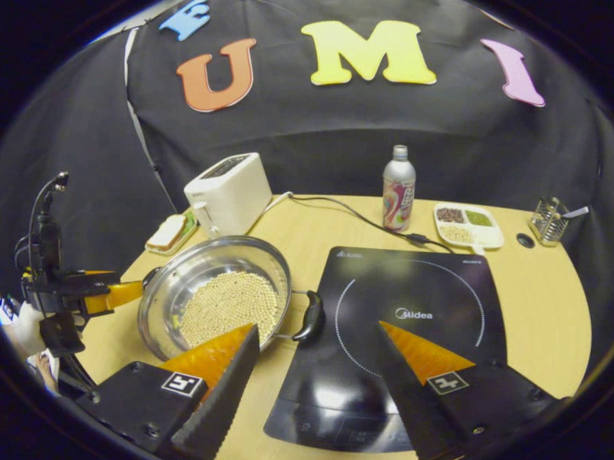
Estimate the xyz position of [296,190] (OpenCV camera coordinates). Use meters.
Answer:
(-0.038, -0.163, 0.807)

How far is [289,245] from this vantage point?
50.4cm

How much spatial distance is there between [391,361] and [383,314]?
0.19 m

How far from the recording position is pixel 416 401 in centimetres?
5.7

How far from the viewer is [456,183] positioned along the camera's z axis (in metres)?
0.59

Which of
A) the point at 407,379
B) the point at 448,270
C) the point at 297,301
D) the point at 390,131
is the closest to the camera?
the point at 407,379

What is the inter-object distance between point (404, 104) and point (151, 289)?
77.6 cm

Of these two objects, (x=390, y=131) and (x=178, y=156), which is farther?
(x=178, y=156)

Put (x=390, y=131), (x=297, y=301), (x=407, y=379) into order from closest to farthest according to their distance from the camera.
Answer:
(x=407, y=379) → (x=297, y=301) → (x=390, y=131)

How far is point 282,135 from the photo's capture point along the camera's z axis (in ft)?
2.21

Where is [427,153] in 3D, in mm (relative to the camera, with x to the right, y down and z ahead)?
(351, -261, 568)

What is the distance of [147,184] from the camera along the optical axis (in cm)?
79.2

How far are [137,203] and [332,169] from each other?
2.610ft

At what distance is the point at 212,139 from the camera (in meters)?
0.72

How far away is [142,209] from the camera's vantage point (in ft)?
2.53

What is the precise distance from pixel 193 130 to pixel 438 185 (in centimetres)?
89.2

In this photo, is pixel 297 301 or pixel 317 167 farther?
pixel 317 167

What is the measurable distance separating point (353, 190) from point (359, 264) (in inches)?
17.95

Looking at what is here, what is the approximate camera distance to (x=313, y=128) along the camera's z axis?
25.04 inches

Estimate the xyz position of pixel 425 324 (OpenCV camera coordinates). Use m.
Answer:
(0.151, 0.134, 0.235)

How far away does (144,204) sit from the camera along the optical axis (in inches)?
30.96

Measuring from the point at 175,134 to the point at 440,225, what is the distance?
977mm

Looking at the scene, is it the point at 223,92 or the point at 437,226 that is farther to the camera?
the point at 223,92
